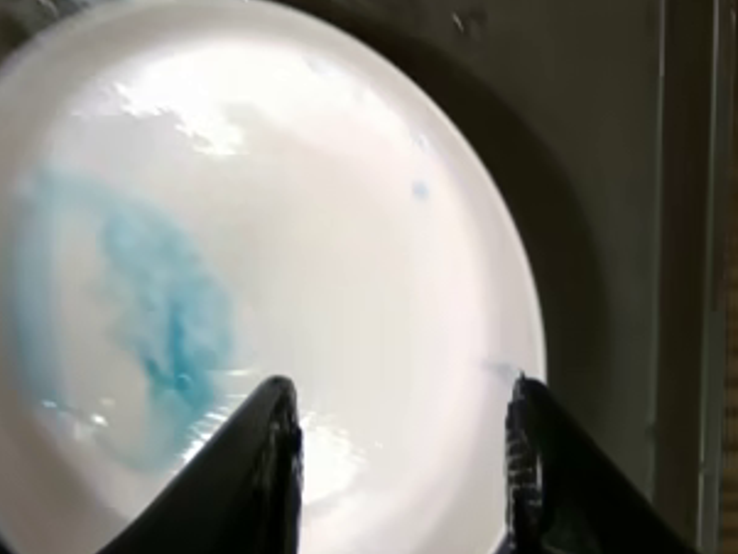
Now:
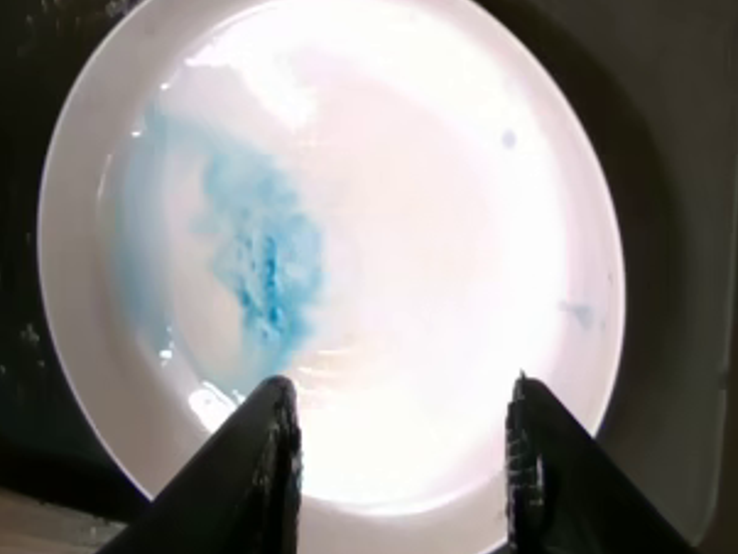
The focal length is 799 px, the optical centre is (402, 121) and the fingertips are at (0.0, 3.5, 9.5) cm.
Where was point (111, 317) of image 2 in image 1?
[6, 389]
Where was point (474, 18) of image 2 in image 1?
[378, 69]
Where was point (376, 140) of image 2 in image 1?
[282, 196]
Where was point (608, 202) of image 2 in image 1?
[521, 254]
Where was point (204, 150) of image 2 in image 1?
[100, 210]
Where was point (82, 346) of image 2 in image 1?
out of view
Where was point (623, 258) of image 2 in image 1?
[540, 310]
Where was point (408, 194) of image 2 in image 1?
[317, 252]
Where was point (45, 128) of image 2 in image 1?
out of view
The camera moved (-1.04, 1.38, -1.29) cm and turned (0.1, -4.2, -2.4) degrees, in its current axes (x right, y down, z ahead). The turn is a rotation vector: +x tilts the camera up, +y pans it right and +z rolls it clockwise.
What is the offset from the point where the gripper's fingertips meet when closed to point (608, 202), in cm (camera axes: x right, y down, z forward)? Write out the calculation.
Match in image 1: (521, 254)
Lens distortion: small
With the camera's turn undone = (521, 254) rotated by (-0.1, 4.2, 2.4) degrees = (576, 263)
Parallax in y = 263 − 202 = 61 px
Pixels from centre = 263 − 121 = 142 px
Depth = (focal length × move down − pixels from centre × move ahead) ÷ parallax = (799 × 1.38 − 142 × (-1.29)) ÷ 61 = (1102.62 − (-183.18)) ÷ 61 = 1285.8 ÷ 61 = 21.1 cm
Right of the camera = (x − centre x) × depth ÷ focal length = (608 − 402) × 21.1 ÷ 799 = 5.4 cm
Down from the camera = (y − centre y) × depth ÷ focal length = (202 − 121) × 21.1 ÷ 799 = 2.1 cm
Offset = (right, down, depth) − fingertips = (5.4, 2.1, 21.1) − (0.0, 3.5, 9.5) = (5.4, -1.4, 11.6) cm
If I closed now, would that point be between the fingertips? no
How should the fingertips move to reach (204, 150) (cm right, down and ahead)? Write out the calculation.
Match in image 1: (100, 210)
Lens distortion: small
With the camera's turn undone = (100, 210) rotated by (-0.1, 4.2, 2.4) degrees = (162, 198)
Parallax in y = 198 − 150 = 48 px
Pixels from centre = 198 − 121 = 77 px
Depth = (focal length × move down − pixels from centre × move ahead) ÷ parallax = (799 × 1.38 − 77 × (-1.29)) ÷ 48 = (1102.62 − (-99.33)) ÷ 48 = 1201.95 ÷ 48 = 25.0 cm
Right of the camera = (x − centre x) × depth ÷ focal length = (204 − 402) × 25.0 ÷ 799 = -6.2 cm
Down from the camera = (y − centre y) × depth ÷ focal length = (150 − 121) × 25.0 ÷ 799 = 0.9 cm
Offset = (right, down, depth) − fingertips = (-6.2, 0.9, 25.0) − (0.0, 3.5, 9.5) = (-6.2, -2.6, 15.5) cm
If I closed now, would that point be between the fingertips? no
